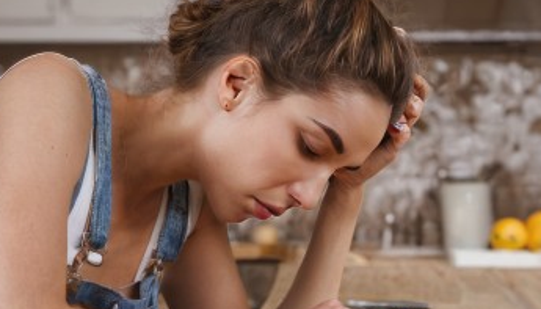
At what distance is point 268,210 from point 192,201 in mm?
282

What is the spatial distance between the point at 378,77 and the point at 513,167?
3.25 meters

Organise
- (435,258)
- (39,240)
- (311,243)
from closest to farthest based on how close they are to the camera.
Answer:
1. (39,240)
2. (311,243)
3. (435,258)

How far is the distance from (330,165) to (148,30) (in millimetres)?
383

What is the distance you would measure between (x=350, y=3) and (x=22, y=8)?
3.00 m

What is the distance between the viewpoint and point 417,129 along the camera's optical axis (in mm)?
4371

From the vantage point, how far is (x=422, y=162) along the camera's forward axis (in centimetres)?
439

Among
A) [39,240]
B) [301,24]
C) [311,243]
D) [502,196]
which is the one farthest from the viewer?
[502,196]

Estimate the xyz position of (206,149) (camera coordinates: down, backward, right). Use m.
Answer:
(-0.01, -1.30, -0.08)

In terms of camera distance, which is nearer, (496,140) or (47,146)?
(47,146)

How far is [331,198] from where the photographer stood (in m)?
1.67

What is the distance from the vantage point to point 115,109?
138 centimetres

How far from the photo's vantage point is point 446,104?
4401 mm

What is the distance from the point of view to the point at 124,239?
4.68ft

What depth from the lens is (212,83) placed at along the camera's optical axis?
1289mm

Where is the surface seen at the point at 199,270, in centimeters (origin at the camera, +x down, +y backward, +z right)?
(17, -161, -11)

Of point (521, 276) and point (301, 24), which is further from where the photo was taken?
point (521, 276)

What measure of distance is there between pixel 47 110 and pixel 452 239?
9.62 feet

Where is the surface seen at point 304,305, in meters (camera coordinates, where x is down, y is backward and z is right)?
(0.23, -1.62, 0.05)

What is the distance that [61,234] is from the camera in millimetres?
1037

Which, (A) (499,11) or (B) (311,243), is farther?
(A) (499,11)

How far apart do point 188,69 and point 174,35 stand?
62 millimetres

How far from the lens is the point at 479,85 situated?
4.40 metres
